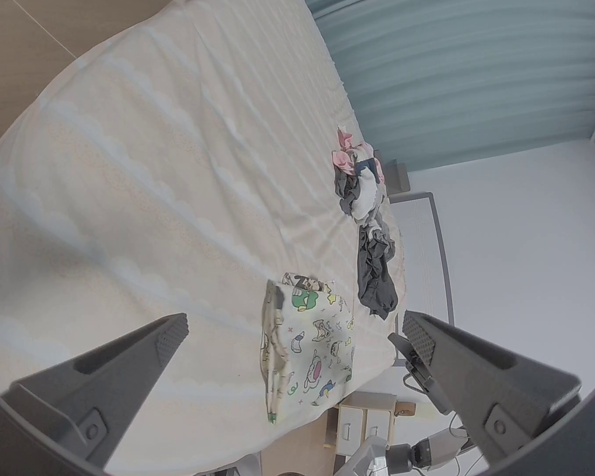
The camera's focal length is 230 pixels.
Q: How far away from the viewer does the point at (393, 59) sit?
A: The camera is separated from the point at (393, 59) by 1116 mm.
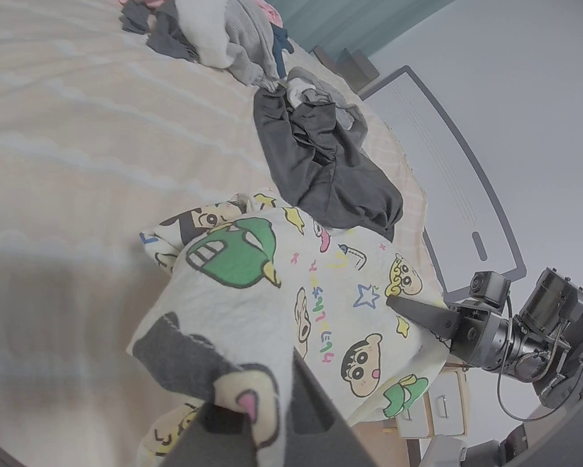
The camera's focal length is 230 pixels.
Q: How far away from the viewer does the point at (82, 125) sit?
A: The camera is separated from the point at (82, 125) by 141 mm.
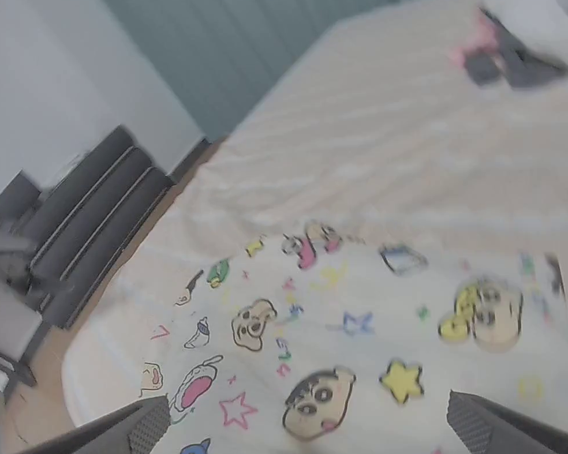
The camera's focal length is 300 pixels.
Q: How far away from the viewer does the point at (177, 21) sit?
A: The camera is separated from the point at (177, 21) by 1571 mm.
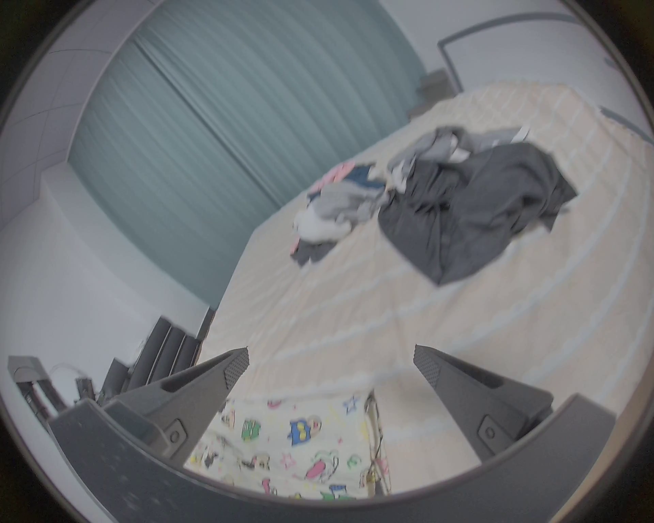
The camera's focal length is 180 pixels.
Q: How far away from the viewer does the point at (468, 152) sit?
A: The camera is separated from the point at (468, 152) by 327 mm.
